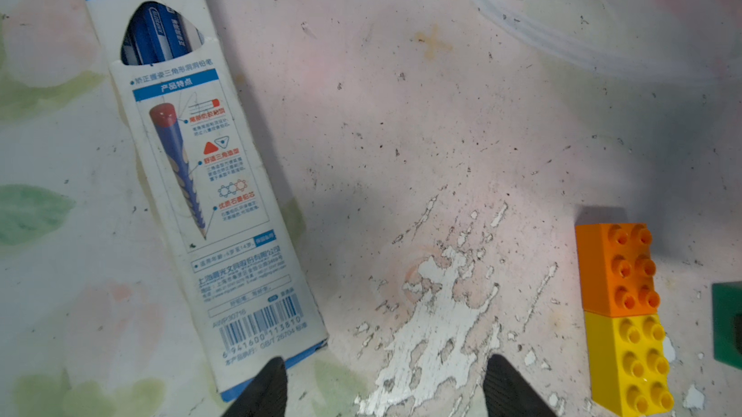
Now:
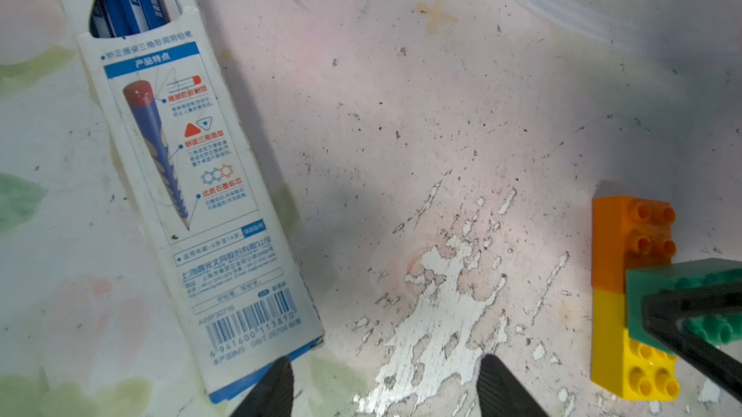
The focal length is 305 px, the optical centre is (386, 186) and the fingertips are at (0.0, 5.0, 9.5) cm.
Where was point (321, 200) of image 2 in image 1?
[326, 212]
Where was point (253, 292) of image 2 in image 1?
[263, 297]
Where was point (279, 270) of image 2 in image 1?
[287, 277]
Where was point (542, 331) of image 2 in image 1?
[533, 338]
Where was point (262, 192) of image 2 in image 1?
[273, 205]
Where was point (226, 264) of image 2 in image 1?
[239, 271]
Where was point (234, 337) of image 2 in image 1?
[245, 339]
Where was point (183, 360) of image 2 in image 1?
[196, 361]
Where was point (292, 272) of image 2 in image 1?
[299, 279]
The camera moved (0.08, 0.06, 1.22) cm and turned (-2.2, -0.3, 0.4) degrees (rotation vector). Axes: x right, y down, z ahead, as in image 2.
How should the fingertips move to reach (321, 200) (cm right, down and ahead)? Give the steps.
Match in image 1: (326, 212)
Lens distortion: small
With the camera's turn undone = (326, 212) rotated by (2.2, 0.3, -0.4) degrees = (328, 201)
Shift in x = 328 - 321 = 7 px, too small to triangulate
Depth ~ 14.9 cm
Right of the camera = (x - centre x) * depth / focal length = (321 - 386) * 14.9 / 305 = -3.2 cm
Down from the camera = (y - centre y) * depth / focal length = (200 - 186) * 14.9 / 305 = 0.7 cm
Offset = (right, down, depth) - fingertips = (-3.2, 0.7, 14.9) - (0.0, 5.0, 9.5) = (-3.2, -4.3, 5.4) cm
Would closing now pinch that exact spot? no
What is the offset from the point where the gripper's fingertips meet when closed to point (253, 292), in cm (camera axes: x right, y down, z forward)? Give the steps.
Match in image 1: (263, 297)
Lens distortion: small
With the camera's turn undone = (263, 297) rotated by (2.2, 0.3, -0.4) degrees = (267, 285)
Shift in x = 267 - 253 = 14 px
Pixels from centre = 267 - 386 = -119 px
Depth = (focal length * move right - pixels from centre * move ahead) / shift = (305 * 0.08 - (-119) * 1.22) / 14 = (24.4 - (-145.18)) / 14 = 169.58 / 14 = 12.1 cm
Right of the camera ~ -5.3 cm
Down from the camera ~ 3.9 cm
Offset = (right, down, depth) - fingertips = (-5.3, 3.9, 12.1) - (0.0, 5.0, 9.5) = (-5.3, -1.1, 2.6) cm
Would closing now pinch that exact spot? no
